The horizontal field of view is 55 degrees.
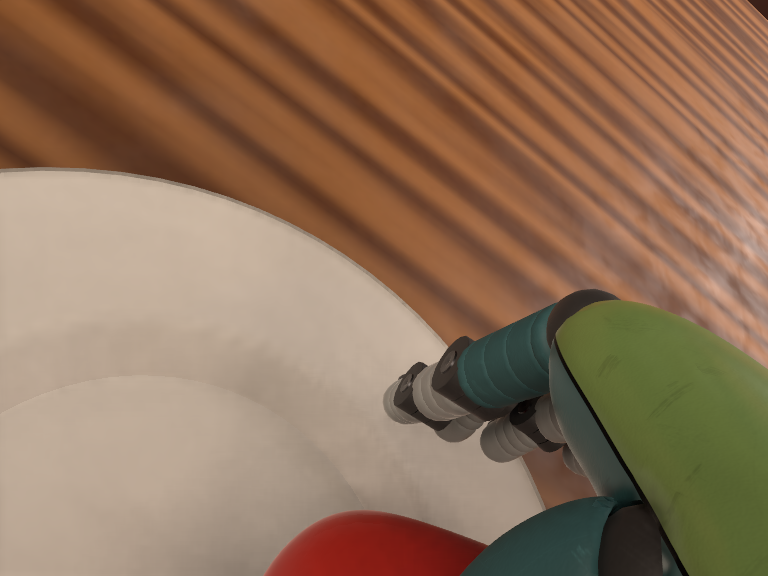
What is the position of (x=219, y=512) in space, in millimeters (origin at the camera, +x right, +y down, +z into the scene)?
(-49, 67, 219)

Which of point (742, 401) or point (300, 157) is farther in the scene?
point (300, 157)

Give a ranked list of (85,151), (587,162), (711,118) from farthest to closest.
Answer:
1. (711,118)
2. (587,162)
3. (85,151)

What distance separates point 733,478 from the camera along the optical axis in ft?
0.28

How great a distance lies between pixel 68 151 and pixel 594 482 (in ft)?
0.72

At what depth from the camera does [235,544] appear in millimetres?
217

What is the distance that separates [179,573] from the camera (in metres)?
0.20

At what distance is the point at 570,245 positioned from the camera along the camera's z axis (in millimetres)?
411

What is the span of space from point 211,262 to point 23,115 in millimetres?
84

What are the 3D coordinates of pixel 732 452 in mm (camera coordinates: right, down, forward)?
(42, 20, 89)

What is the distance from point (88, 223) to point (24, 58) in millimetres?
84

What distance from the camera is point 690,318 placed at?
447 mm

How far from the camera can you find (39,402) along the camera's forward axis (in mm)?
204

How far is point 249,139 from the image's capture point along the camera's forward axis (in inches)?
12.17

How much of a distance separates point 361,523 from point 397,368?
0.341 feet

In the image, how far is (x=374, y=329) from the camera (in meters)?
0.27

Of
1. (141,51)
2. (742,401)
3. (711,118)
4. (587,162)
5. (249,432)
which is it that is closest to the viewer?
(742,401)

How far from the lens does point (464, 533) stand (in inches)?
9.86

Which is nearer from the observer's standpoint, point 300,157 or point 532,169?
point 300,157

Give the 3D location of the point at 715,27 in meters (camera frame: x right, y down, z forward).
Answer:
(0.356, -0.280, 0.789)

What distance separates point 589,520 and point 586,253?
1.104ft

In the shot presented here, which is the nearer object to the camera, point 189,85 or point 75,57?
point 75,57

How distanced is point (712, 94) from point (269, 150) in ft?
1.70
